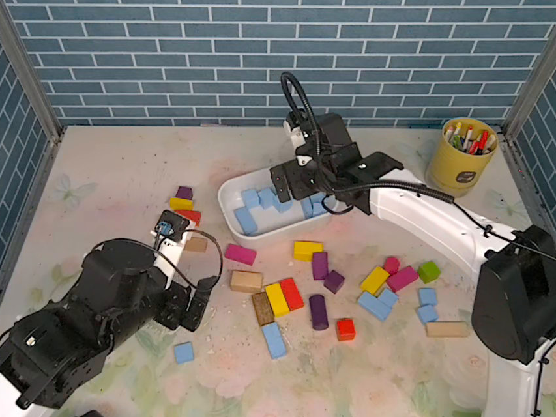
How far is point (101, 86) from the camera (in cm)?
117.4
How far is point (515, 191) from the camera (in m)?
1.12
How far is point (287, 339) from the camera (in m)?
0.89
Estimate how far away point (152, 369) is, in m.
0.85
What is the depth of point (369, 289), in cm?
94.3
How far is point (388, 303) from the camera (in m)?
0.93
